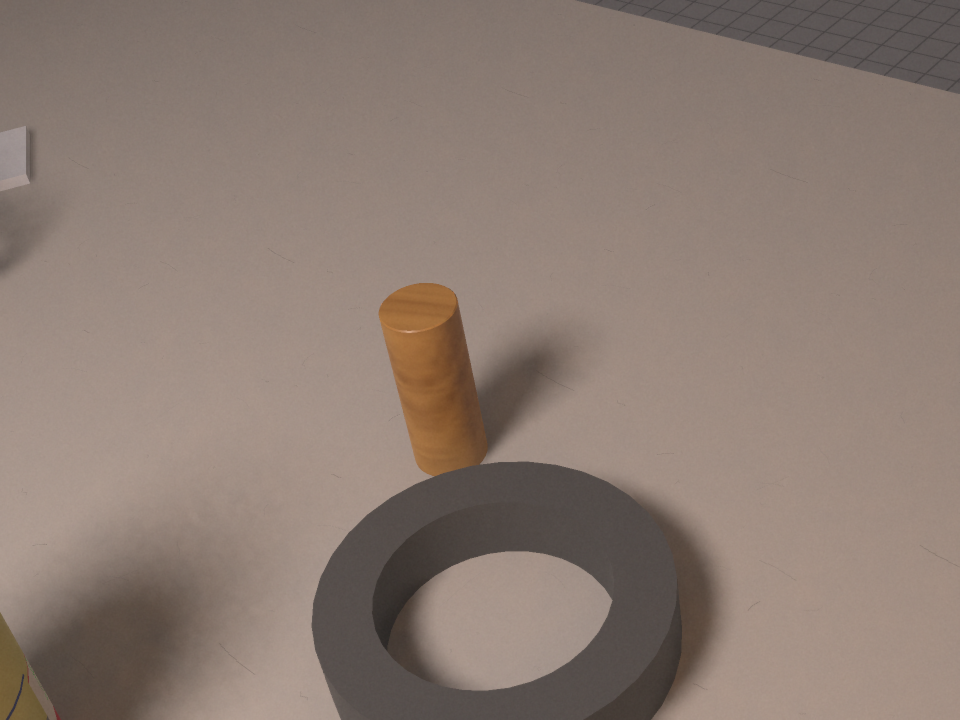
1. I want to know how far the cylinder at [434, 377] is from the camera.
a: 0.140 metres
b: 0.899 metres
c: 0.483 metres
d: 0.260 metres
c
2. Does the surface at [665, 697] lie farther from the camera than the surface at [72, 147]?
a: No
b: Yes
a
3. Please tell me the depth of the surface at [635, 561] as seen from the camera.
a: 0.253 metres
b: 0.756 metres
c: 0.437 metres
d: 0.146 metres
c
4. Please give distance of the surface at [665, 697] from the cylinder at [434, 377].
a: 0.133 metres
b: 0.270 metres
a
5. closest to cam between the surface at [795, 51] and the surface at [478, 486]?
a: the surface at [478, 486]
b: the surface at [795, 51]
a
6. Please tell me whether the surface at [400, 715] or the surface at [438, 452] is farther from the camera.
a: the surface at [438, 452]
b: the surface at [400, 715]
a
